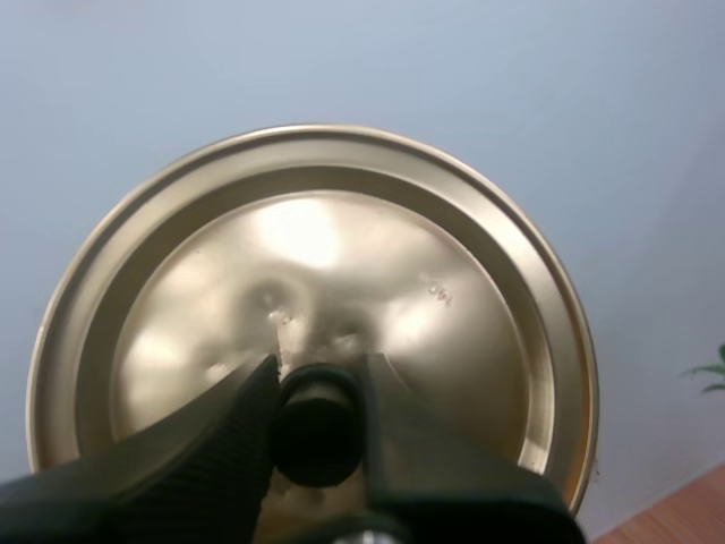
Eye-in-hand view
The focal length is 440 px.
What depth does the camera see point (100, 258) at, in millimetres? 145 mm.
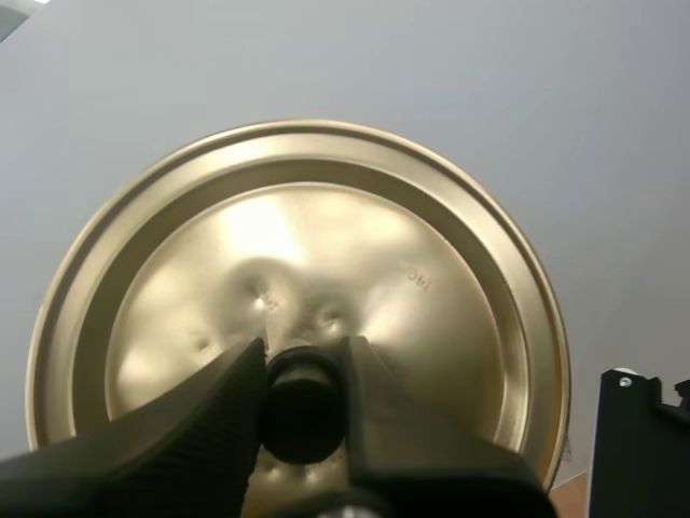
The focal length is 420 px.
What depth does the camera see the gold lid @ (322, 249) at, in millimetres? 149 mm.
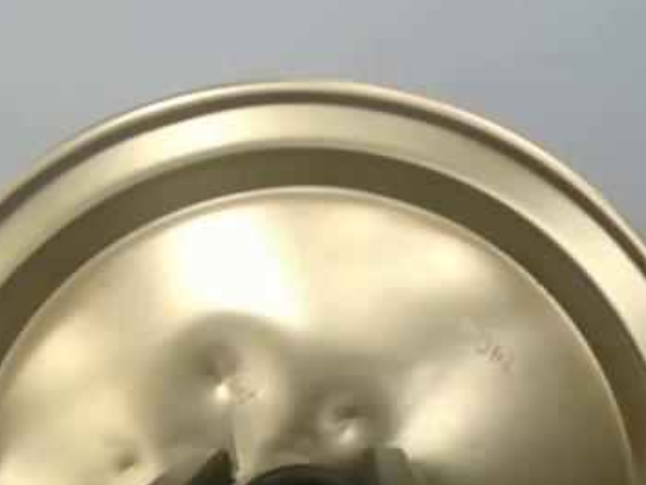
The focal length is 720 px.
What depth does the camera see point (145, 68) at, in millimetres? 371 mm.
